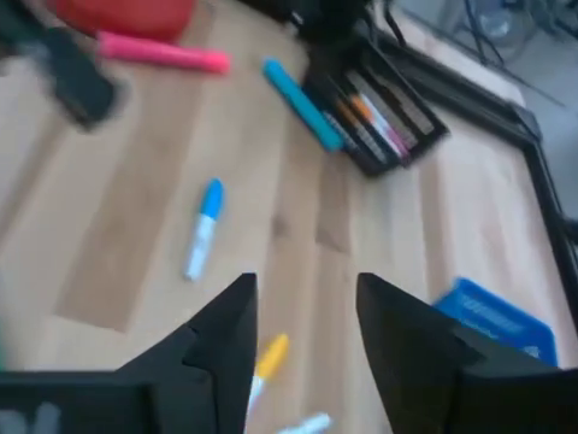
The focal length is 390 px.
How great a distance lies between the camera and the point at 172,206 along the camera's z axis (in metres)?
0.302

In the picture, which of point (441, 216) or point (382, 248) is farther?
point (441, 216)

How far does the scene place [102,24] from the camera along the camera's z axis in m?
0.333

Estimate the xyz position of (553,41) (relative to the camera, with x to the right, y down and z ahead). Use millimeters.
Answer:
(2528, -1681, 3862)

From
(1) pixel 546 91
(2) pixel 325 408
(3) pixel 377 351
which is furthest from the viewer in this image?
(1) pixel 546 91

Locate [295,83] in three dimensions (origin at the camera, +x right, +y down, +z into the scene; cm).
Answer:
(0.6, -14.1, 41.7)

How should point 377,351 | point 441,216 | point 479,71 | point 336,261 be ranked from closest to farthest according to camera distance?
point 377,351 → point 336,261 → point 441,216 → point 479,71

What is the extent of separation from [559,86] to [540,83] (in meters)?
0.311

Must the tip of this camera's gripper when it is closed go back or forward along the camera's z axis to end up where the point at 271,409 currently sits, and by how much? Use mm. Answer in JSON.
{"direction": "forward", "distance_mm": 158}

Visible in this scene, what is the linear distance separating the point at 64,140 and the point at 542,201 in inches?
23.78

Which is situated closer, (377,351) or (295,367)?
(377,351)

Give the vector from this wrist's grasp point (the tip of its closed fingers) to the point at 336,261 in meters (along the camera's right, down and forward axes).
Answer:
(0.037, 0.020, 0.245)

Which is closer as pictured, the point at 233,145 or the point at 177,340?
the point at 177,340

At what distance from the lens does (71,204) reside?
0.266 meters

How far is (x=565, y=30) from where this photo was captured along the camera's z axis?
3847 millimetres

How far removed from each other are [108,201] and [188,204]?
0.195 feet

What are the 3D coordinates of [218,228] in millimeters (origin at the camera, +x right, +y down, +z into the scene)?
(-57, 9, 313)

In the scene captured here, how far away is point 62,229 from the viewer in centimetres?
25.5

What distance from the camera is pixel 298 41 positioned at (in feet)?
1.580

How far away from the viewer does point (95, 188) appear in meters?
0.279

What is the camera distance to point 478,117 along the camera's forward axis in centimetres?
58.7

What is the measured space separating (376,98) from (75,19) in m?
0.323

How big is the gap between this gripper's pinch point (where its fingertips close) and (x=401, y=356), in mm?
36

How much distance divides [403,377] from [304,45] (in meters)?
0.473

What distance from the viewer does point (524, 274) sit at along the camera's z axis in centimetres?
48.0

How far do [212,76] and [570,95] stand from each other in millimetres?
3995

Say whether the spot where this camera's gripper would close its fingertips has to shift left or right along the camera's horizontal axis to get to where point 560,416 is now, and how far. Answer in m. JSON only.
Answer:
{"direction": "right", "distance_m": 0.023}
